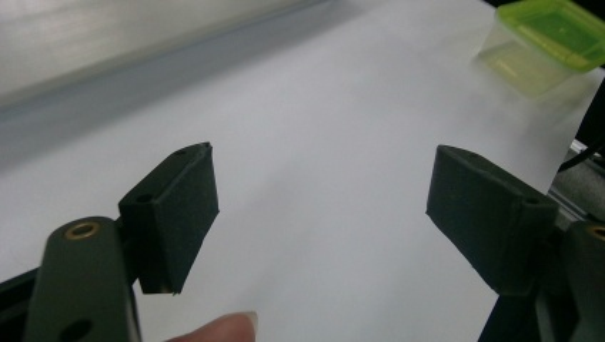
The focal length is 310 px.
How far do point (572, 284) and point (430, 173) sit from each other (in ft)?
0.660

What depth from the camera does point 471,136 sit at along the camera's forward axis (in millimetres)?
291

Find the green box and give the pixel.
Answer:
(548, 39)

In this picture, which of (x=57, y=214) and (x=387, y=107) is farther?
(x=387, y=107)

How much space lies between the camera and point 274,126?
0.803 feet

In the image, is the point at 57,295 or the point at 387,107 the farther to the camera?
the point at 387,107

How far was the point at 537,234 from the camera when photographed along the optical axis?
73mm

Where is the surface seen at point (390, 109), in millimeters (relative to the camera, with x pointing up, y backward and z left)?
(57, -285, -81)

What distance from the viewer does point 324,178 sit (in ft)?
0.750

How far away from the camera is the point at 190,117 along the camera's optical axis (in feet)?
0.756

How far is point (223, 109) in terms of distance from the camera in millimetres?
242

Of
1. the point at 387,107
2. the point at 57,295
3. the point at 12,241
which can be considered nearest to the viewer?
the point at 57,295

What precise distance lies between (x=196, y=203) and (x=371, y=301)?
0.139 meters

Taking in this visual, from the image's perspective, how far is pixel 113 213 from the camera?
18.0 cm

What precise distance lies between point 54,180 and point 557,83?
45.7cm

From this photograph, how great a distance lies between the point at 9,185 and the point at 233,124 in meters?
0.137

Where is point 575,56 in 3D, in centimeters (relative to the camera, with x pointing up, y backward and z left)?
(11.3, -30.3, -26.9)

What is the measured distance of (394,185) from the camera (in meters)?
0.239
